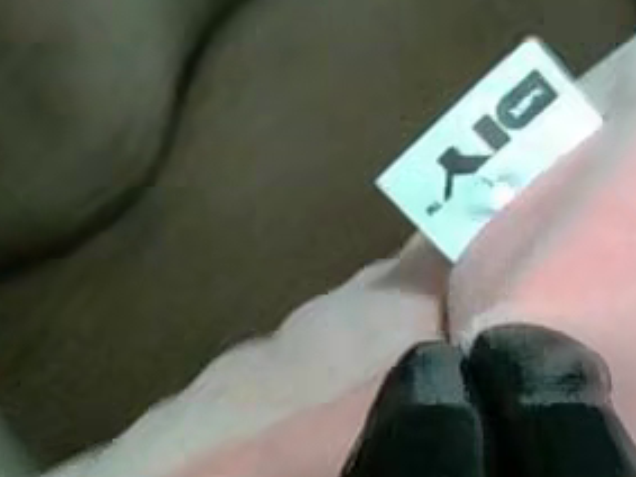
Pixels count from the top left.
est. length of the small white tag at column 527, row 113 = 35 mm.
